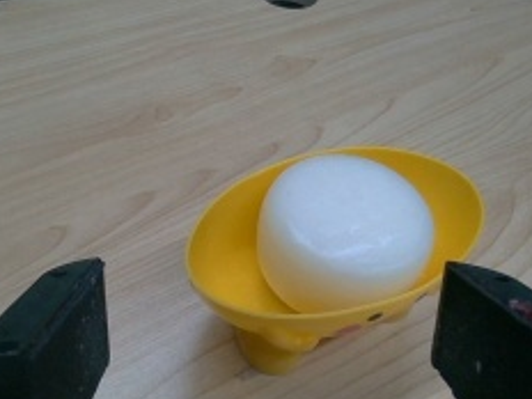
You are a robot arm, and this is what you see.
Please give distance of the small yellow bowl located at [278, 331] from the white ball located at [345, 235].
Answer: 4.1 centimetres
Compute the depth of the white ball located at [345, 235] in camera coordinates.
Answer: 17.5 centimetres
What's the grasp width for the white ball located at [345, 235]?
Answer: 6.4 centimetres
distance from camera to the small yellow bowl located at [278, 331]?
Answer: 17.2 centimetres
